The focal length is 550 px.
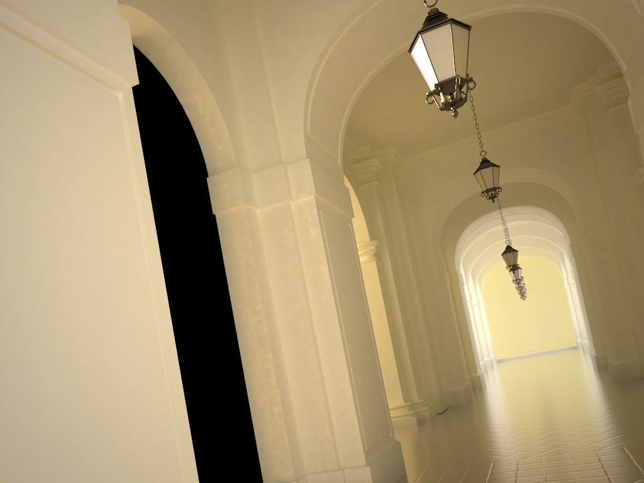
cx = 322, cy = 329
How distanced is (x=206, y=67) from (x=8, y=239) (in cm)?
443

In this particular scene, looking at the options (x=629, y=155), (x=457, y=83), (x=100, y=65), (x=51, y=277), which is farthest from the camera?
(x=629, y=155)

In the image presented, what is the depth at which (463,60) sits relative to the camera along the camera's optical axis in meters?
4.22

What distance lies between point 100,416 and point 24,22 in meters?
2.00

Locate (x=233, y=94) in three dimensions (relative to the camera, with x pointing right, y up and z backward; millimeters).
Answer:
(-1063, 2810, -6576)

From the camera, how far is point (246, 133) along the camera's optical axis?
6593 mm

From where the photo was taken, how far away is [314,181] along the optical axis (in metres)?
6.38

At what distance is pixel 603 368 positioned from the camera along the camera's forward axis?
16.8 m

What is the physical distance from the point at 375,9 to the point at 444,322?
354 inches

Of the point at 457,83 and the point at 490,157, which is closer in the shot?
the point at 457,83

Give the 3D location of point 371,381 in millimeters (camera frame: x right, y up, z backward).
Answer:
(637, -663, -7014)

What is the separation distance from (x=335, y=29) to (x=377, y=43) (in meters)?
0.90

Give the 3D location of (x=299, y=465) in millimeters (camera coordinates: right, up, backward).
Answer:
(-252, -1537, -6210)

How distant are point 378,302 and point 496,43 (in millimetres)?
5606

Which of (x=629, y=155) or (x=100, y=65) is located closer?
(x=100, y=65)

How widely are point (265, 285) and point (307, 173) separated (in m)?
1.38

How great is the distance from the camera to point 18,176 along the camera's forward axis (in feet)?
8.31

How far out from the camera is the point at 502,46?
9.78 m

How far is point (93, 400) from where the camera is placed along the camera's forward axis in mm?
2674

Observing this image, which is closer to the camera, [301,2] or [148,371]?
[148,371]

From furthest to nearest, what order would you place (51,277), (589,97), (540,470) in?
(589,97)
(540,470)
(51,277)

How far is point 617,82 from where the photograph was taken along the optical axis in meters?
11.1

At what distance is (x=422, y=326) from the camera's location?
13.5 meters
